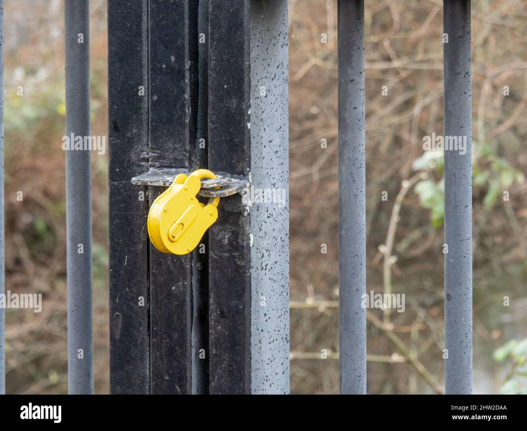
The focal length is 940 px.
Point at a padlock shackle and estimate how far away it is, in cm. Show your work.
Location: (206, 177)
Edges: (200, 169), (217, 207)
Size in the image = sqrt((217 - 200)^2 + (207 - 169)^2) = 42 px
Actual size: about 4.8 cm
Depth = focal length * actual size / size in the image = 940 * 4.8 / 42 = 107.4 cm
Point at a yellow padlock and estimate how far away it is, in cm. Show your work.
Location: (182, 214)
Edges: (163, 252), (205, 169)
Size in the image = sqrt((205 - 163)^2 + (252 - 169)^2) = 93 px
Actual size: about 10.4 cm
Depth = focal length * actual size / size in the image = 940 * 10.4 / 93 = 105.1 cm
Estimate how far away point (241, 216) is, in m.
1.089
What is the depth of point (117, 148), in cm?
112.3
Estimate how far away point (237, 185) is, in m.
1.070
